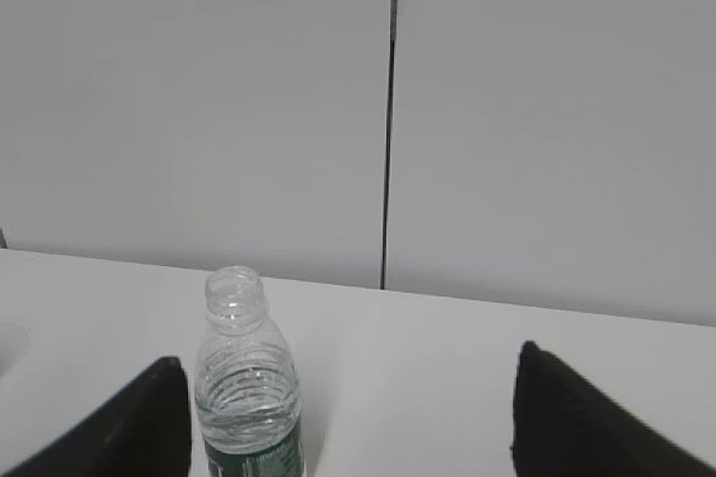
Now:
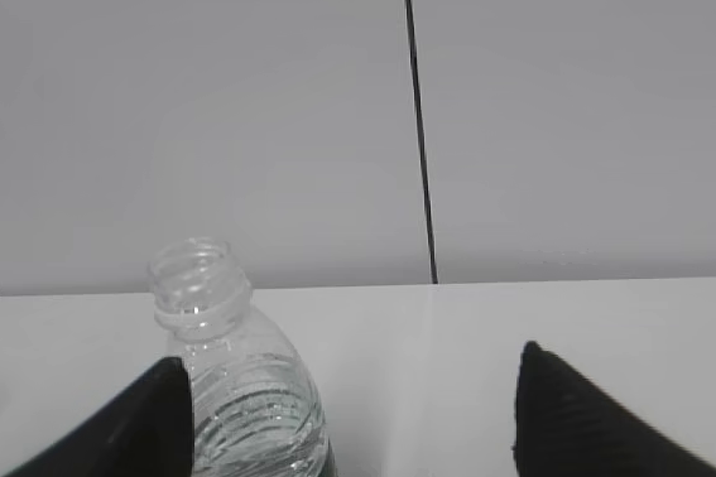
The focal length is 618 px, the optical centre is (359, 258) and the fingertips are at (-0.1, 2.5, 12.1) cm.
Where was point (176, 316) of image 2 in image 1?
[219, 318]
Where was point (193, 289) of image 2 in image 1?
[233, 304]
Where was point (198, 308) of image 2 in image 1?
[234, 315]
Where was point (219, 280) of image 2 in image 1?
[250, 300]
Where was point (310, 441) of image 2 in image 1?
[290, 406]
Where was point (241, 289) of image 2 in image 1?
[263, 305]
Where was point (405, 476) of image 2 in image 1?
[351, 436]
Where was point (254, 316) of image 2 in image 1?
[267, 321]
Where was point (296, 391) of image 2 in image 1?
[284, 372]
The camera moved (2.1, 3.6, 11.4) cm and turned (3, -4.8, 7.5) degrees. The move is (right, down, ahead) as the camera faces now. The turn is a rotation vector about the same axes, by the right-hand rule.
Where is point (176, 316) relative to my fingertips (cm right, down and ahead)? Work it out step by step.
In image 1: (219, 318)
Lens distortion: small
With the camera's turn undone = (219, 318) rotated by (-3, 4.8, -7.5) degrees = (283, 364)
Parallax in x = 283 - 176 = 107 px
Pixels from centre = 283 - 359 = -76 px
Depth = (focal length × move right - pixels from centre × move ahead) / parallax = (618 × 2.1 - (-76) × 11.4) / 107 = (1297.8 - (-866.4)) / 107 = 2164.2 / 107 = 20.2 cm
Right of the camera = (x - centre x) × depth / focal length = (176 - 359) × 20.2 / 618 = -6.0 cm
Down from the camera = (y - centre y) × depth / focal length = (316 - 258) × 20.2 / 618 = 1.9 cm
From the fingertips = (right, down, depth) - fingertips = (-6.0, 1.9, 20.2) - (-0.1, 2.5, 12.1) = (-5.9, -0.6, 8.1) cm
Between the fingers? no
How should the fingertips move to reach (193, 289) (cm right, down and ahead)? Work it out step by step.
In image 1: (233, 304)
Lens distortion: small
With the camera's turn undone = (233, 304) rotated by (-3, 4.8, -7.5) degrees = (295, 348)
Parallax in x = 295 - 193 = 102 px
Pixels from centre = 295 - 359 = -64 px
Depth = (focal length × move right - pixels from centre × move ahead) / parallax = (618 × 2.1 - (-64) × 11.4) / 102 = (1297.8 - (-729.6)) / 102 = 2027.4 / 102 = 19.9 cm
Right of the camera = (x - centre x) × depth / focal length = (193 - 359) × 19.9 / 618 = -5.3 cm
Down from the camera = (y - centre y) × depth / focal length = (289 - 258) × 19.9 / 618 = 1.0 cm
From the fingertips = (right, down, depth) - fingertips = (-5.3, 1.0, 19.9) - (-0.1, 2.5, 12.1) = (-5.2, -1.5, 7.8) cm
Between the fingers? no
